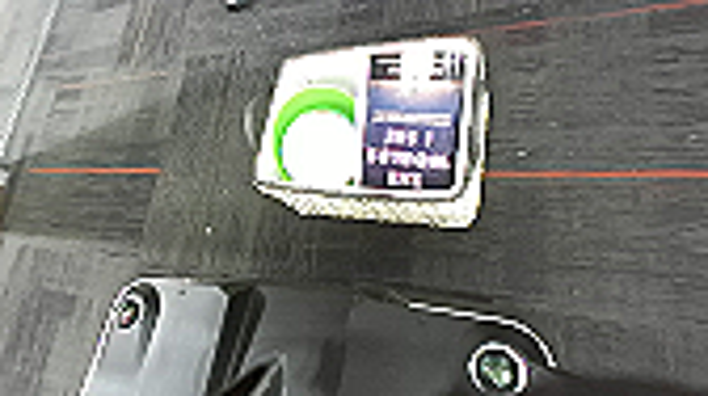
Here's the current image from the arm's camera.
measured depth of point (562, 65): 71.8cm
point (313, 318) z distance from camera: 53.0cm
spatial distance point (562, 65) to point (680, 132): 23.0cm
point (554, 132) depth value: 69.2cm
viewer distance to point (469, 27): 81.4cm
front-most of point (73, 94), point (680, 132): point (680, 132)
